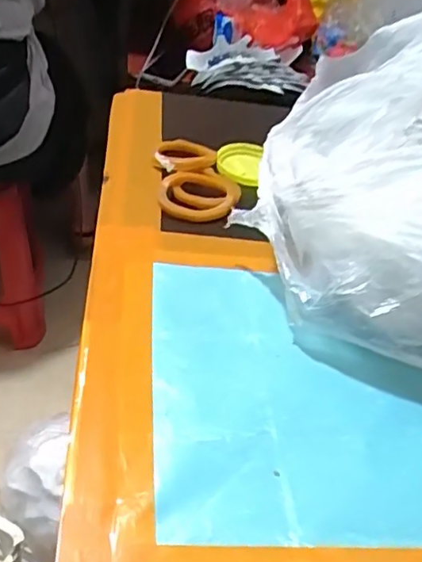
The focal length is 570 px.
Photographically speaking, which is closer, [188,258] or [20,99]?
[188,258]

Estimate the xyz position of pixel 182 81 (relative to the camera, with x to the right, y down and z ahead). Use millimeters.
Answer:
(-65, -425, 1275)

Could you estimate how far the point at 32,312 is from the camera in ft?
4.110

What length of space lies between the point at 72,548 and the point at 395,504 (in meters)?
0.175

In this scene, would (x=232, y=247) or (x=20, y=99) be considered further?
(x=20, y=99)

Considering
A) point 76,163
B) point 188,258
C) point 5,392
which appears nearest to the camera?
point 188,258

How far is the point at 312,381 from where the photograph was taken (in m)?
0.366

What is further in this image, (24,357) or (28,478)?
(24,357)

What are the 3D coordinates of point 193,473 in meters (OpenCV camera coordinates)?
(-0.009, 0.105, 0.301)

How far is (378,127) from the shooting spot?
1.555ft

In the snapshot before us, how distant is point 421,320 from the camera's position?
1.160 feet

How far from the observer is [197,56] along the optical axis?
1.312m

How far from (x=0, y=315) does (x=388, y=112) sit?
1012mm

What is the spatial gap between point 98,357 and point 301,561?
6.62 inches

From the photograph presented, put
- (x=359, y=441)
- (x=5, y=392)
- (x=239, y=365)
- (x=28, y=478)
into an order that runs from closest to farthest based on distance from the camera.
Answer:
(x=359, y=441) → (x=239, y=365) → (x=28, y=478) → (x=5, y=392)

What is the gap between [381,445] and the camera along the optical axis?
0.334 meters

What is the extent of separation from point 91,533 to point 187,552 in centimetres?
4.9

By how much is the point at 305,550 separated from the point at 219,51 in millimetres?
1231

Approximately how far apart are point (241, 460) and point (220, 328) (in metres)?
0.104

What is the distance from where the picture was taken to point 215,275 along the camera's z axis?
1.460 feet

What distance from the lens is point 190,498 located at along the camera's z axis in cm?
29.0

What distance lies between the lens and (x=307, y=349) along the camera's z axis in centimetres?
38.8

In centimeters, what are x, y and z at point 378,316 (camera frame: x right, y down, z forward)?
(10.2, 2.3, 35.4)
